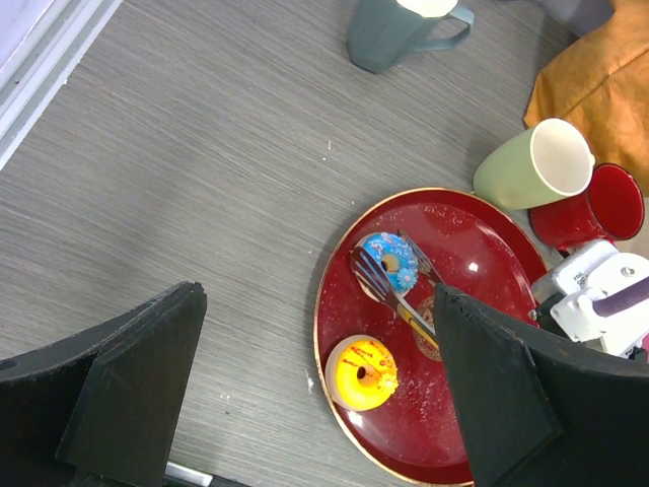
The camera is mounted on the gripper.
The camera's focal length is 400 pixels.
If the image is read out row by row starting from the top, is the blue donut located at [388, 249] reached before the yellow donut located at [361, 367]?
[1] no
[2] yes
[2]

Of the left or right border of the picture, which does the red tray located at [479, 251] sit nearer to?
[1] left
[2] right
[2]

